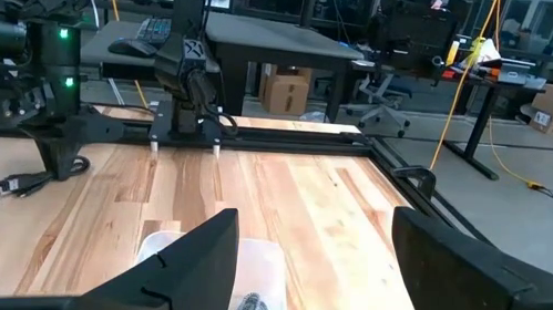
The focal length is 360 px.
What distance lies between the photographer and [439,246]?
7.7cm

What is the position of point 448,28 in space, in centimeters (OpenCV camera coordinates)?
(105.2, -77.6, 215.5)

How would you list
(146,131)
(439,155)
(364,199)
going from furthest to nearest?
(439,155)
(146,131)
(364,199)

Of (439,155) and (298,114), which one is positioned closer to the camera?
(439,155)

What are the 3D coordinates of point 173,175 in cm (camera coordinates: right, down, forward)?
(-15.9, 3.2, 55.9)

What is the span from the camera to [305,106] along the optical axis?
3.333 m

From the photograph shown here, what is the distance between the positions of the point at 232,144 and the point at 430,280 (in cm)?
60.1

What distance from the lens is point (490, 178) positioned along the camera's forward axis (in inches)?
107.22

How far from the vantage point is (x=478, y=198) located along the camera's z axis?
2387mm

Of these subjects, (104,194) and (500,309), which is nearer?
(500,309)

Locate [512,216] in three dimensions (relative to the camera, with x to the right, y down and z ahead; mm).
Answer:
(1515, 395, 2233)

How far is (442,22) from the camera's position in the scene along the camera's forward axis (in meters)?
2.134

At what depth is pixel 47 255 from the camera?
0.375m

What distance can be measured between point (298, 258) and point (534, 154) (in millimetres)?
3886

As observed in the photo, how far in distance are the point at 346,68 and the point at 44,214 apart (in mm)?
867

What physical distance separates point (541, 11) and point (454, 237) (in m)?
5.053

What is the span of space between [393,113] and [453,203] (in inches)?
50.54

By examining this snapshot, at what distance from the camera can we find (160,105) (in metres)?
0.734

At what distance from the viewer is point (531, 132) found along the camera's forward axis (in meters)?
4.119

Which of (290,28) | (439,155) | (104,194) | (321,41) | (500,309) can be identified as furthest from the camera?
(439,155)

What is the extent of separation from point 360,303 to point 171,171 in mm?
346

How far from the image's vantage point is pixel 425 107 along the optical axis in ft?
11.786

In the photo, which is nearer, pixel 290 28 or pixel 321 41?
pixel 321 41
